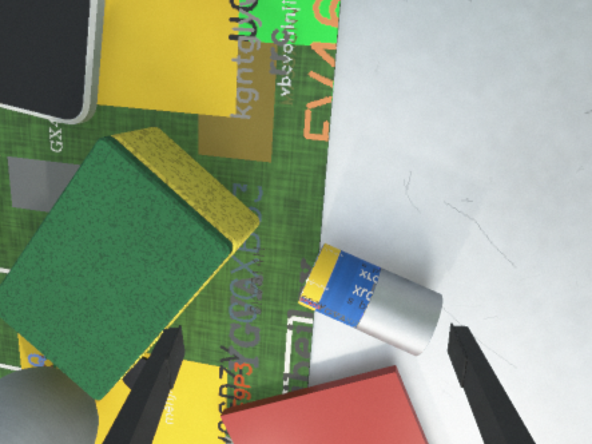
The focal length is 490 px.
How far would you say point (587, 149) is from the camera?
0.18 m

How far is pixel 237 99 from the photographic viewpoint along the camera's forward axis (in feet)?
0.65

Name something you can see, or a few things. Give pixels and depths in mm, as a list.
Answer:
- battery [372, 300]: 181 mm
- sponge [120, 257]: 182 mm
- ball [31, 421]: 210 mm

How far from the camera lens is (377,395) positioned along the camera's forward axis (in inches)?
8.43

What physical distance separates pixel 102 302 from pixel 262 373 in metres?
0.08

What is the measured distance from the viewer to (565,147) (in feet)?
0.58

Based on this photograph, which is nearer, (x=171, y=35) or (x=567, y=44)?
(x=567, y=44)

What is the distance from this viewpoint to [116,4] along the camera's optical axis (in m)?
0.20

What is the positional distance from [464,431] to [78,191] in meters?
0.19

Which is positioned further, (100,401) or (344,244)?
(100,401)

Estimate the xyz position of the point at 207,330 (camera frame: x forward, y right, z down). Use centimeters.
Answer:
(23.0, -4.1, 5.0)

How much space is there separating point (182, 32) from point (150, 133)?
0.04 m

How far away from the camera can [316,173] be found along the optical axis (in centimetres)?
19.8

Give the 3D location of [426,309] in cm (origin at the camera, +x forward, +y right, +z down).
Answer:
(18.1, 4.8, 3.2)

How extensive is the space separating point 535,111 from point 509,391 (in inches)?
4.58

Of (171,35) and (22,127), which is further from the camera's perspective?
(22,127)

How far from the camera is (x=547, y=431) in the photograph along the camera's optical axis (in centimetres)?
21.1

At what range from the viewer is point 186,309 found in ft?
0.75
